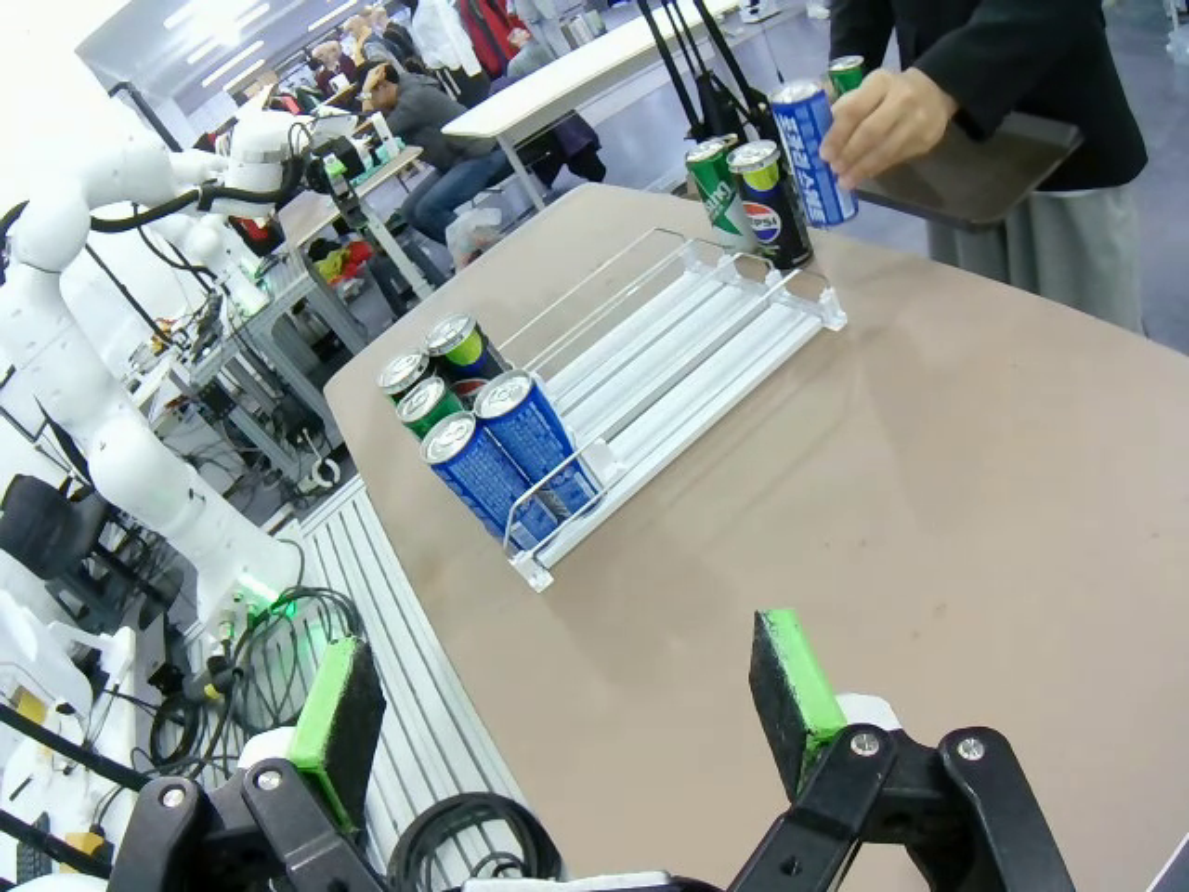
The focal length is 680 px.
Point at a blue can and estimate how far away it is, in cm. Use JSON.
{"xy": [459, 450], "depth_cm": 49.0}
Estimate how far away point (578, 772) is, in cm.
42.8
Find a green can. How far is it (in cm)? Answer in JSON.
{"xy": [431, 400], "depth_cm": 55.5}
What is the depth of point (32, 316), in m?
0.62
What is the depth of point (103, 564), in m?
2.65
